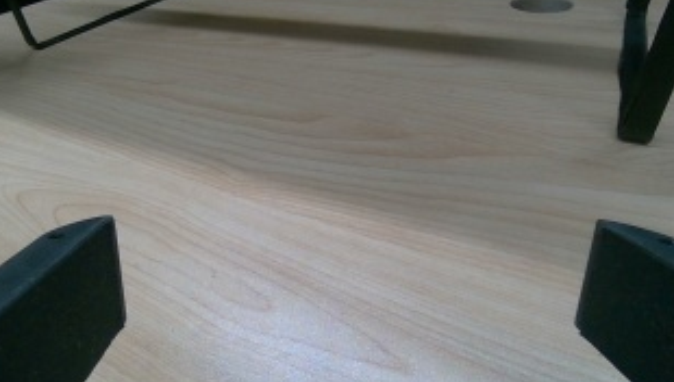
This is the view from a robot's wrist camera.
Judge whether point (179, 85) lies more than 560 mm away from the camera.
Nope.

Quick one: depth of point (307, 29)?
Approximately 440 mm.

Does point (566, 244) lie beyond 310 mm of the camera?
Nope.

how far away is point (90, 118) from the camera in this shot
Maybe 314 mm.

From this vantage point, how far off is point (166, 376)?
Maybe 153 mm.

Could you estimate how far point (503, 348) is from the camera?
Depth: 160 mm.

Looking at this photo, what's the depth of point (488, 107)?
Maybe 299 mm.

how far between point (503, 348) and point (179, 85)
Close to 291 mm.

